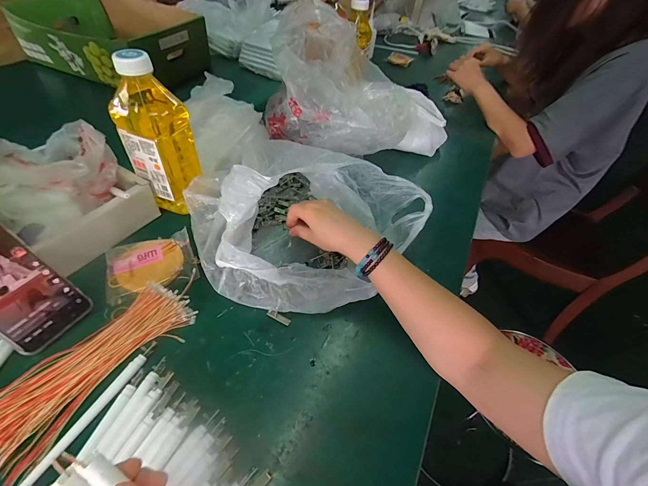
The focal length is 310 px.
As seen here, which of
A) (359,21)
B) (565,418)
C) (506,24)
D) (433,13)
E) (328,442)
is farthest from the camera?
(506,24)

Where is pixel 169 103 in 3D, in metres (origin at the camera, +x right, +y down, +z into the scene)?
(-0.209, -0.188, 0.419)

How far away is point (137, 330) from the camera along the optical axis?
1.178 feet

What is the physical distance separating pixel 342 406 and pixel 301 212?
0.240 metres

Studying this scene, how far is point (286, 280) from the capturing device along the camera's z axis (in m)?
0.384

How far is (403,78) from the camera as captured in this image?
1060mm

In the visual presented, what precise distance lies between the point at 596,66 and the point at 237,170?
768 millimetres

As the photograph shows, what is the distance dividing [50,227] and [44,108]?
2.406 feet

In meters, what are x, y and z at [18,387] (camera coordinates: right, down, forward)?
(-0.304, 0.144, 0.309)

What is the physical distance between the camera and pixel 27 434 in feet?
0.960

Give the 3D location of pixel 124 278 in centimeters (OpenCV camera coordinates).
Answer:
(-26.2, 4.7, 40.9)

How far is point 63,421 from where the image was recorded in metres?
0.304

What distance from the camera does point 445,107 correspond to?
3.129ft

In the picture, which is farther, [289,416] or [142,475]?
[289,416]

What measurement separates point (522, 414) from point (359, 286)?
0.684 ft

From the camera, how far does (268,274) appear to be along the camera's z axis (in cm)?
38.6

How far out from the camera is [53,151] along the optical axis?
48.6cm

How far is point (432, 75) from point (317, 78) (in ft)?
2.376

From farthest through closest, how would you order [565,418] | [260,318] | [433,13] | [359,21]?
1. [433,13]
2. [359,21]
3. [260,318]
4. [565,418]

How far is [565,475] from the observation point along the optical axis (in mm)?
243

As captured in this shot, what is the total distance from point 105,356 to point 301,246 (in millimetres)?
276

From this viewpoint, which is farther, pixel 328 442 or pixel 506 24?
pixel 506 24
